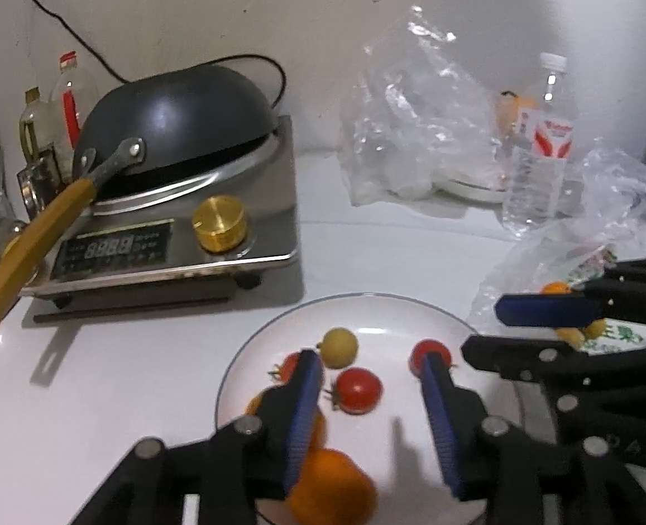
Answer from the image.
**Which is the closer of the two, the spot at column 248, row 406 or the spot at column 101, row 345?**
The spot at column 248, row 406.

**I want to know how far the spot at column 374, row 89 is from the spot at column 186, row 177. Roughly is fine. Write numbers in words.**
Twenty-three centimetres.

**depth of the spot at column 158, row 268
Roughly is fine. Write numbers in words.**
Twenty-four centimetres.

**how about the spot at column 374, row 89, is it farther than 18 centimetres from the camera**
Yes.

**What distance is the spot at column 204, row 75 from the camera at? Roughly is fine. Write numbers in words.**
Thirty-six centimetres.

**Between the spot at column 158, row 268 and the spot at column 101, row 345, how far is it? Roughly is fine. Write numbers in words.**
Eleven centimetres.

